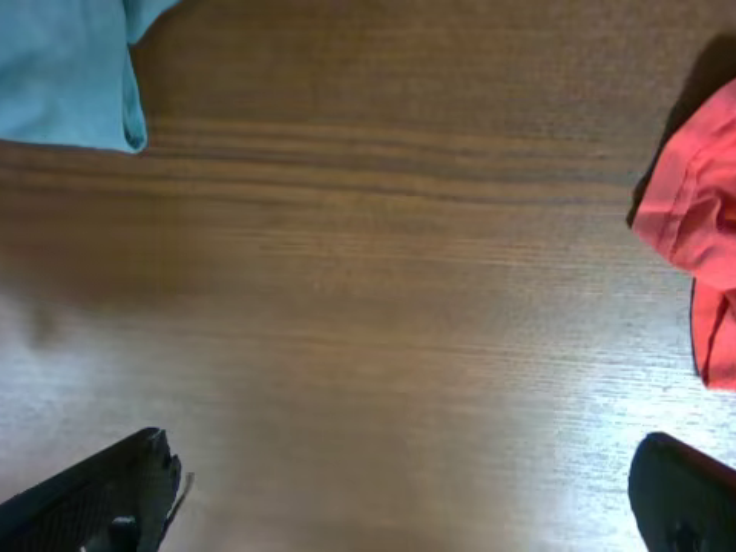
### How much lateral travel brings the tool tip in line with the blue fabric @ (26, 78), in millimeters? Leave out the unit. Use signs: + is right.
-161

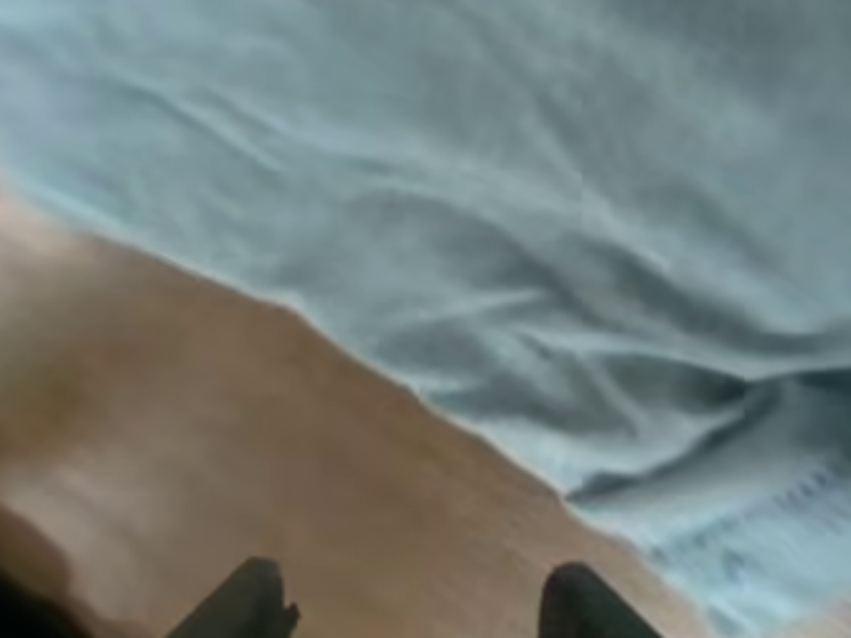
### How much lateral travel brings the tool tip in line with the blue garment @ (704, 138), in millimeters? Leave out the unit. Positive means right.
+45

